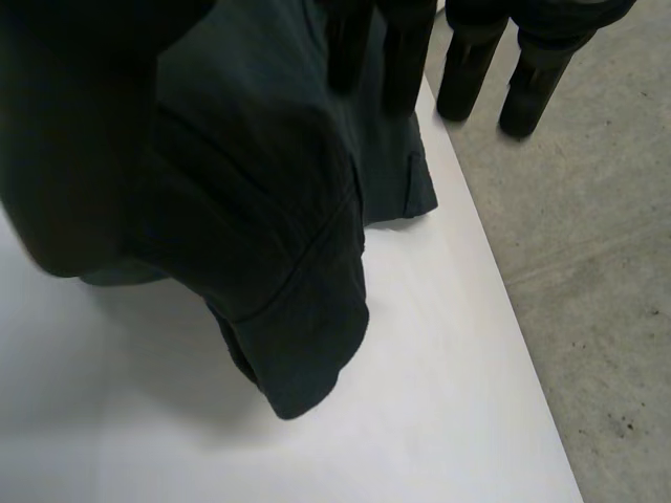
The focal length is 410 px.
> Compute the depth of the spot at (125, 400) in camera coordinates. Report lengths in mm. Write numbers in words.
one hundred fifty-one millimetres
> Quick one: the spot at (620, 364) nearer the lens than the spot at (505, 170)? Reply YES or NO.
YES
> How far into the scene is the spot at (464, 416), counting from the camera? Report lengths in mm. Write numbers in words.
three hundred forty-four millimetres
